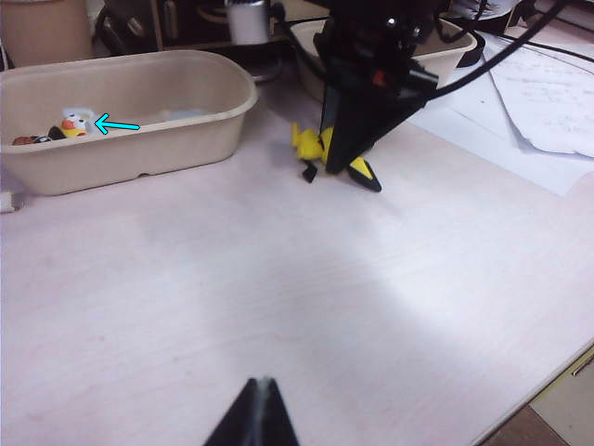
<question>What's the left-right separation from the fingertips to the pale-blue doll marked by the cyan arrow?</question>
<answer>Left 13.7 centimeters</answer>
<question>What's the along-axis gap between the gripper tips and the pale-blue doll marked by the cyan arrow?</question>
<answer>About 22.6 centimeters</answer>
